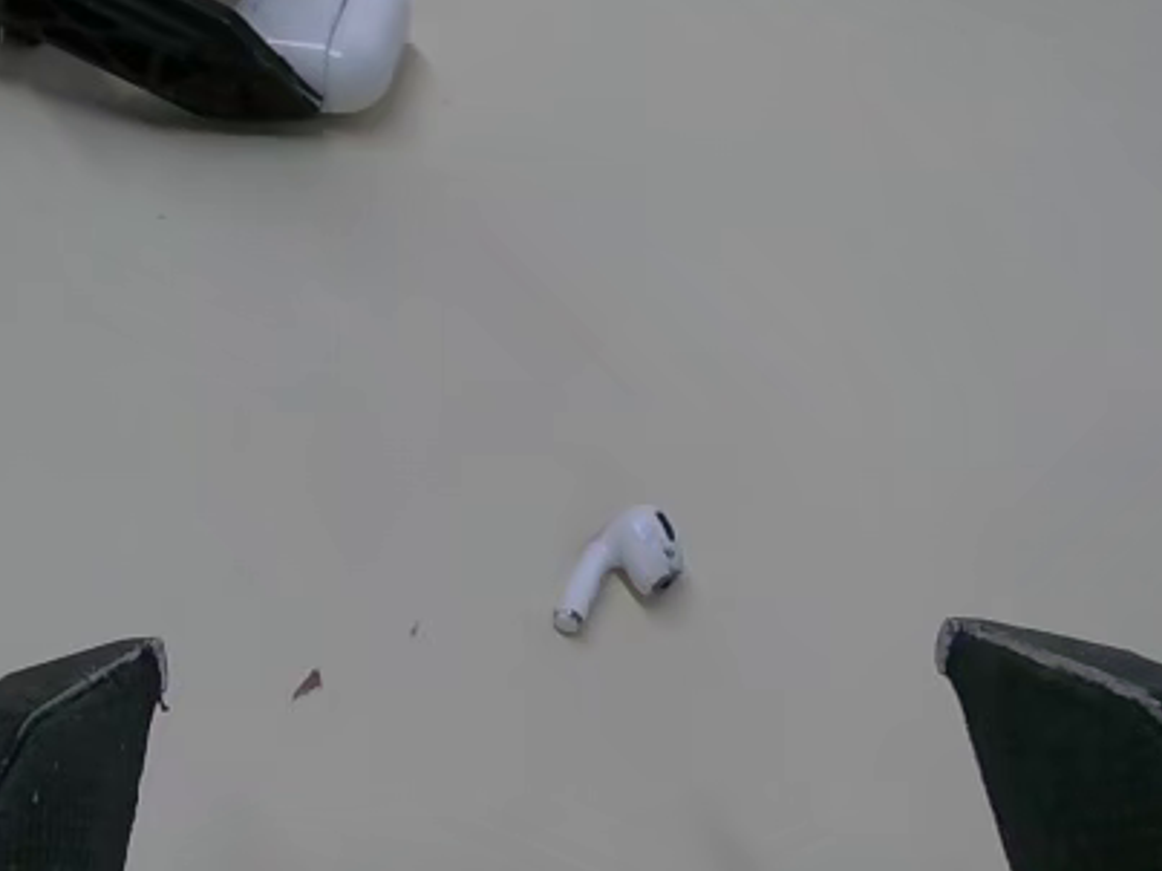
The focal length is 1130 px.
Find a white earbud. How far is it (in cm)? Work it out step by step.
Position in the image: (638, 543)
Opposite edges: (566, 588), (675, 535)
Size in the image = sqrt((675 - 566)**2 + (588 - 535)**2) = 121 px
Actual size ~ 2.3 cm
Distance = focal length * actual size / size in the image = 1130 * 2.3 / 121 = 21.5 cm
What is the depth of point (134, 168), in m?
0.27
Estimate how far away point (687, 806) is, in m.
0.19
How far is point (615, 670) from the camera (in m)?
0.21
